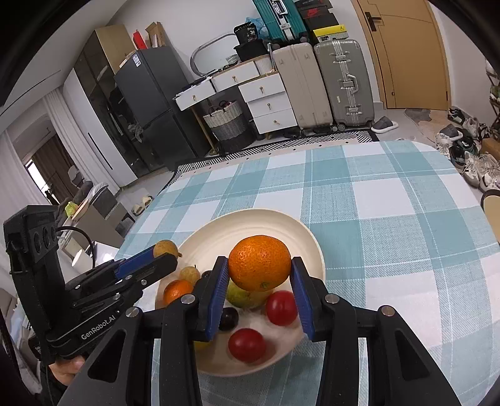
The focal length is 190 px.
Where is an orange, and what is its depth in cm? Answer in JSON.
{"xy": [259, 259], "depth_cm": 10.6}
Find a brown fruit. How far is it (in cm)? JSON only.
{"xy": [165, 245], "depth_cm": 17.2}
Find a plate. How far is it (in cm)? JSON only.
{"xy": [217, 237], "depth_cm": 25.9}
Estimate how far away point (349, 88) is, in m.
1.040
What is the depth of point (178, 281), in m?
0.187
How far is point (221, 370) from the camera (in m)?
0.122
